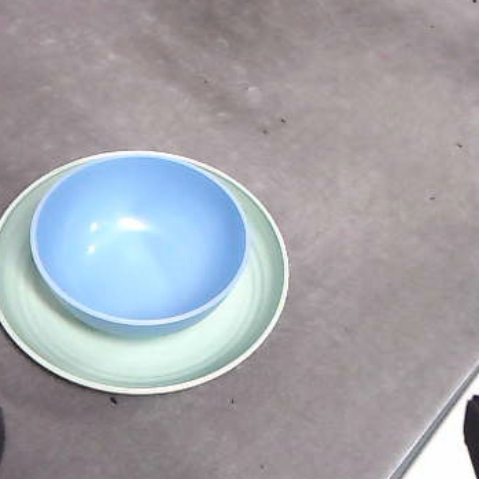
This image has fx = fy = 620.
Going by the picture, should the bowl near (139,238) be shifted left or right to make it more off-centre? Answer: Left.
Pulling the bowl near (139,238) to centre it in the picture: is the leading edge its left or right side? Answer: Right.
